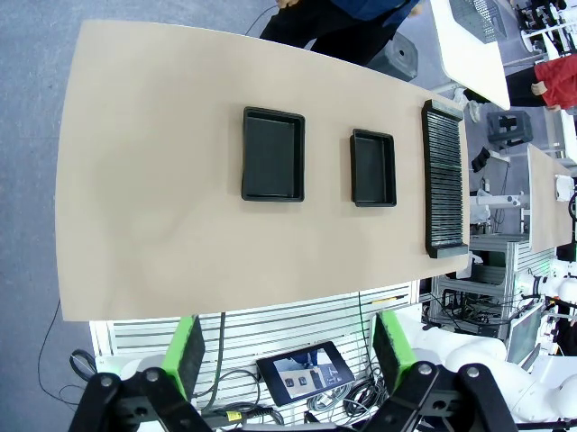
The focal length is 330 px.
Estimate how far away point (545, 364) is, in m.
1.467
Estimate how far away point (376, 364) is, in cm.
100.3
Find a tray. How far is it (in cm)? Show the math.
Location: (273, 168)
Opposite edges: (243, 154), (304, 154)
Apparent size = 304 - 243 = 61 px
Real size ~ 13.1 cm
Distance = focal length * real size / apparent size = 330 * 13.1 / 61 = 70.9 cm
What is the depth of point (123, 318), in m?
0.540
